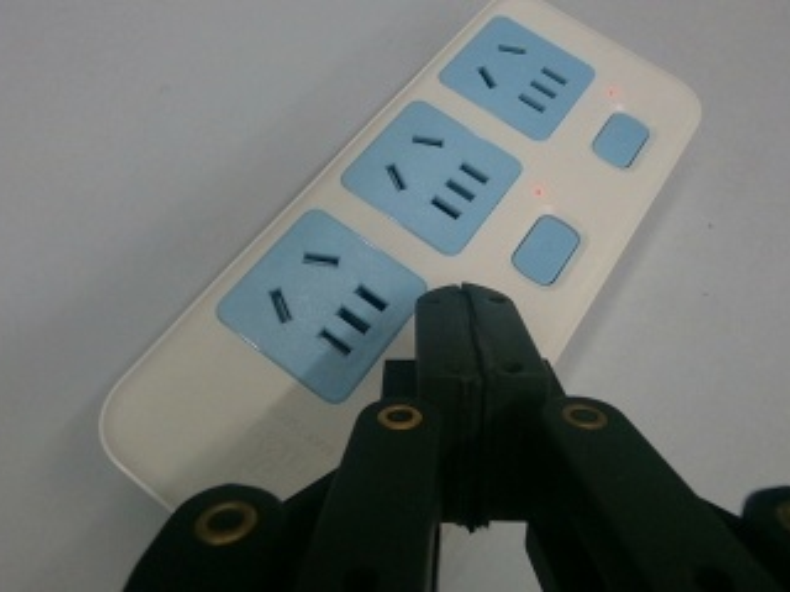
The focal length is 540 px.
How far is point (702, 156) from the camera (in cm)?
18.1
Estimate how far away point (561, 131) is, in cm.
14.1
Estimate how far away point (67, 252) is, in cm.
14.5
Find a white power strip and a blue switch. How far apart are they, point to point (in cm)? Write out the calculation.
White power strip: at (492, 186), depth ≈ 13.2 cm
Blue switch: at (623, 136), depth ≈ 14.3 cm
Offset in the image plane ≈ 4.0 cm
Depth offset = 14.3 - 13.2 = 1.1 cm
Total distance = sqrt(offset in the image plane^2 + depth offset^2) = sqrt(4.0^2 + 1.1^2) = 4.1 cm
